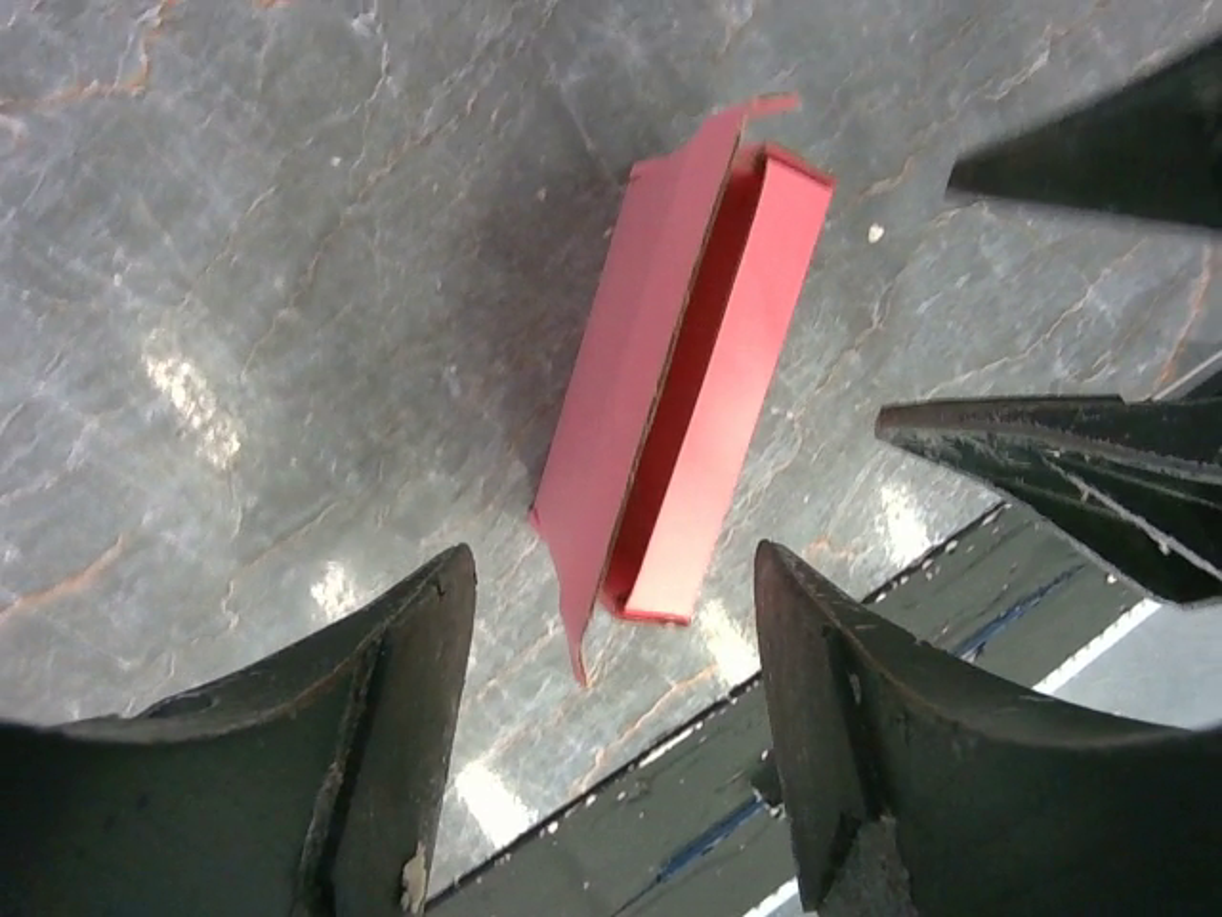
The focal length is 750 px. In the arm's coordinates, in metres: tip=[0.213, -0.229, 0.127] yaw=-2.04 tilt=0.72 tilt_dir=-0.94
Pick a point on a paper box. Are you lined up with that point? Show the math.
Paper box: at (617, 482)
Where the gripper would land if lowered vertically: (487, 440)
Offset right in the image ≈ 0.015 m
Offset up in the image ≈ 0.006 m (measured parallel to the ground, though from here the point appears below the landing spot)
Image right, in the arm's axes = (cos(yaw), sin(yaw)) = (cos(-2.04), sin(-2.04)) = (-0.452, -0.892)
Image up, in the arm's axes = (-sin(yaw), cos(yaw)) = (0.892, -0.452)
Move = offset right * image right + offset up * image up = 0.015 * (-0.452, -0.892) + 0.006 * (0.892, -0.452) = (-0.001, -0.016) m
New position = tip + move = (0.213, -0.229) + (-0.001, -0.016) = (0.212, -0.245) m
Distance to move = sqrt((-0.001)^2 + (-0.016)^2) = 0.016 m
Lined up (within 0.02 m)? 0.016 < 0.02, so yes
